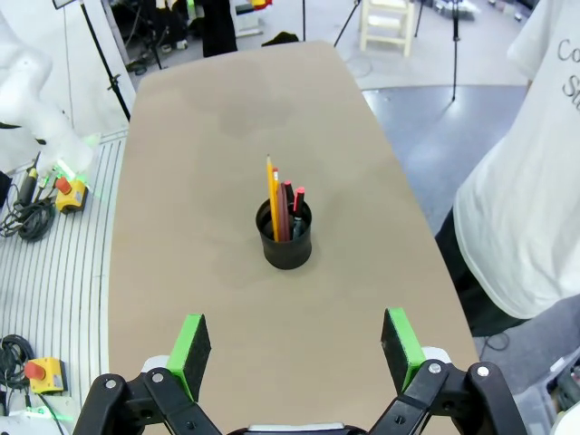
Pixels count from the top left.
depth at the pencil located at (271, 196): 19.1 inches
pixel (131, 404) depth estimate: 3.5 inches
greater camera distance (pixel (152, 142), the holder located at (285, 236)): pixel (152, 142)
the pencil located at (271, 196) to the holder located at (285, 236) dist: 2.7 inches
